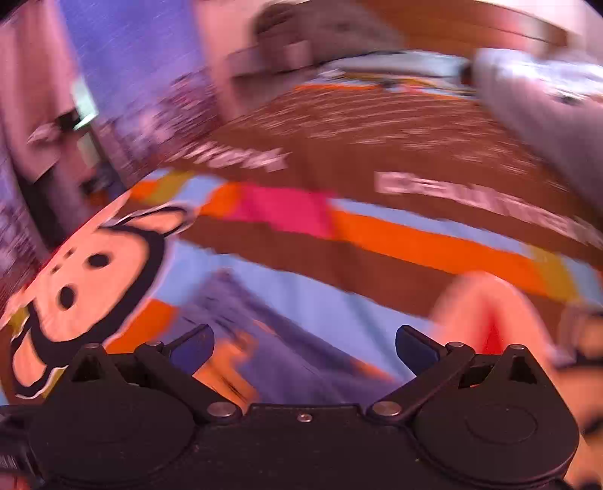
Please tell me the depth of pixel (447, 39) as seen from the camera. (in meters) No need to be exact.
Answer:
1.03 meters
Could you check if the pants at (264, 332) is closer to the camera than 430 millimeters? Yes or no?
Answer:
yes
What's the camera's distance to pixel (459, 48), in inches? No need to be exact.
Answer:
40 inches
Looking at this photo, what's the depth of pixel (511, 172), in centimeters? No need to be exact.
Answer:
41 centimeters
